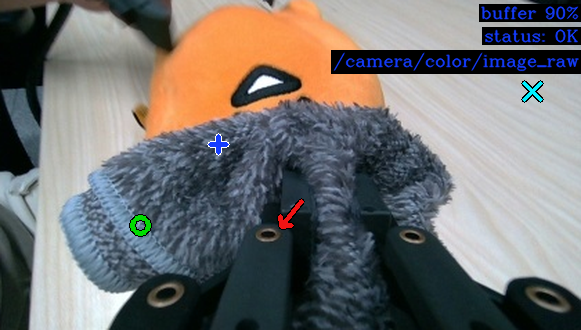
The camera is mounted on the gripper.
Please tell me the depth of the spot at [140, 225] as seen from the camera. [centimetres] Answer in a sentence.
The camera's distance to the spot at [140, 225] comes out to 8.3 cm.
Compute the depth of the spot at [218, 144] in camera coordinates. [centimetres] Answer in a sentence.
From the viewpoint of this photo, the spot at [218, 144] is 8.9 cm away.
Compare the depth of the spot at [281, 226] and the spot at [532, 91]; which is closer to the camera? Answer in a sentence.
Weighing the spot at [281, 226] against the spot at [532, 91] for camera distance, the nearer is the spot at [281, 226].
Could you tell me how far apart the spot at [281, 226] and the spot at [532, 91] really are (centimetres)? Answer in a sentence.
The spot at [281, 226] and the spot at [532, 91] sit about 31.7 cm from each other.
